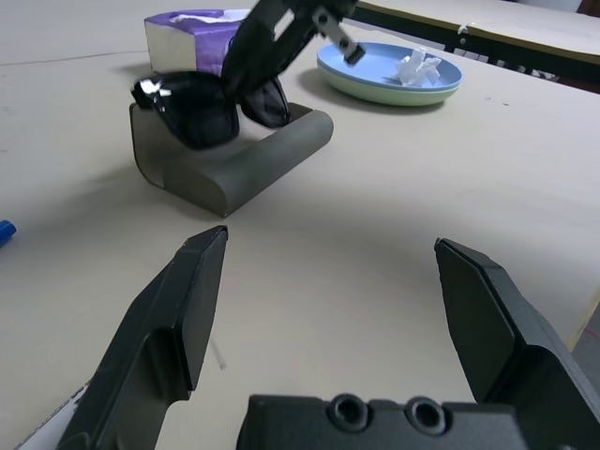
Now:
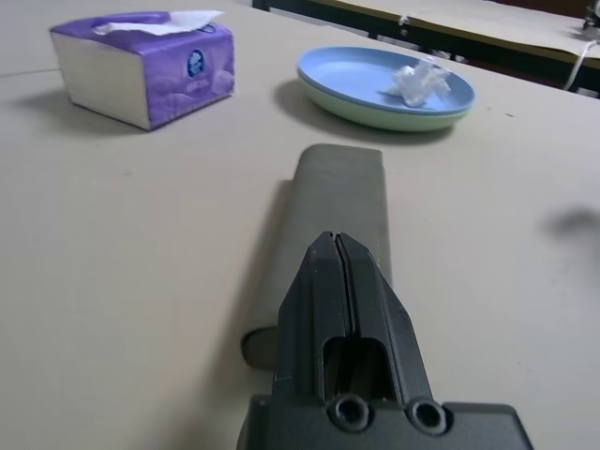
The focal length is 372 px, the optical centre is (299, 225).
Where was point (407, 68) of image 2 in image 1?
[406, 58]
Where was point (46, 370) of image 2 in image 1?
[106, 180]
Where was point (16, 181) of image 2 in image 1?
[109, 106]
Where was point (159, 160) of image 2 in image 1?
hidden
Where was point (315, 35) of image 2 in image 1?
[360, 37]
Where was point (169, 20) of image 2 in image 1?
[222, 15]
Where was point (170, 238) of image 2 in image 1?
hidden
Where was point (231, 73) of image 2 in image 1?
hidden
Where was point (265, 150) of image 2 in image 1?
hidden
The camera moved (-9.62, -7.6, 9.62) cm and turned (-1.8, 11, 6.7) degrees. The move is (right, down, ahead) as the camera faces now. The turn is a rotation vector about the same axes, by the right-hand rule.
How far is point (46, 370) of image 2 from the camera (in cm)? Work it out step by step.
Same point in image 1: (106, 180)
Lens distortion: small
Corrected for the turn = (106, 180) rotated by (1.8, -11, -6.7) degrees = (-2, 192)
Disparity in y = 192 - 370 = -178 px
Pixels from centre = 192 - 225 = -33 px
Depth = (focal length · move down - pixels from centre · move ahead) / disparity = (372 · (-7.6) - (-33) · 9.62) / (-178) = (-2827.2 - (-317.46)) / (-178) = -2509.74 / (-178) = 14.1 cm
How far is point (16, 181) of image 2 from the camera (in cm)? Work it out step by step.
Same point in image 1: (109, 106)
Lens distortion: small
Corrected for the turn = (109, 106) rotated by (1.8, -11, -6.7) degrees = (-11, 107)
Disparity in y = 107 - 181 = -74 px
Pixels from centre = 107 - 225 = -118 px
Depth = (focal length · move down - pixels from centre · move ahead) / disparity = (372 · (-7.6) - (-118) · 9.62) / (-74) = (-2827.2 - (-1135.16)) / (-74) = -1692.04 / (-74) = 22.9 cm
